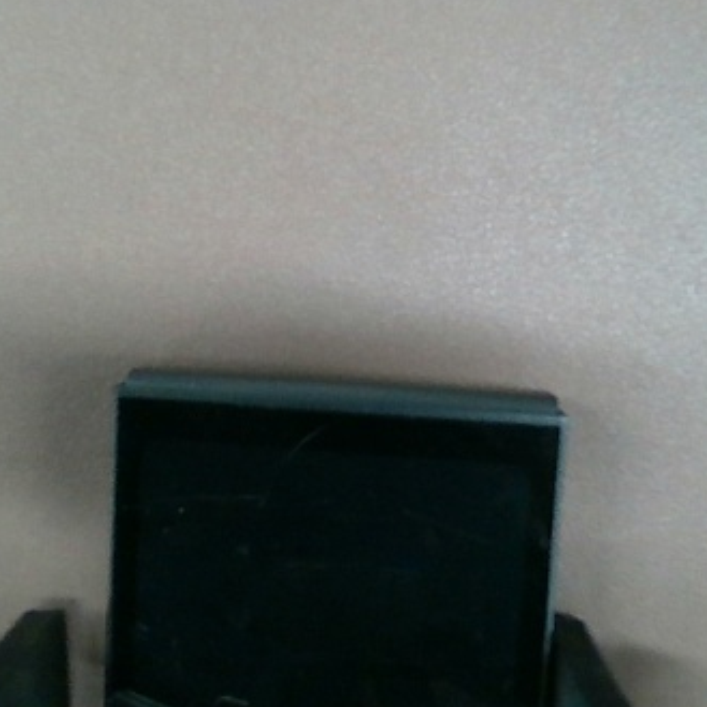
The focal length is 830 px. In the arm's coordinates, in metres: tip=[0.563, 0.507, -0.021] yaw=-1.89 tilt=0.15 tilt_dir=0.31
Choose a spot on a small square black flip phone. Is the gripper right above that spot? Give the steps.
Small square black flip phone: pixel (336, 604)
Where the gripper would land: (309, 636)
Error right in the picture ≈ 0.009 m
Error up in the picture ≈ 0.017 m
Picture right, in the arm's axes = (cos(yaw), sin(yaw)) = (cos(-1.89), sin(-1.89)) = (-0.314, -0.949)
Picture up, in the arm's axes = (-sin(yaw), cos(yaw)) = (0.949, -0.314)
Move = error right × picture right + error up × picture up = 0.009 × (-0.314, -0.949) + 0.017 × (0.949, -0.314) = (0.013, -0.014) m
New position = tip + move = (0.563, 0.507) + (0.013, -0.014) = (0.576, 0.493) m
Distance to move = √(0.013² + (-0.014)²) = 0.019 m
Lined up (within 0.02 m)? 0.019 < 0.02, so yes
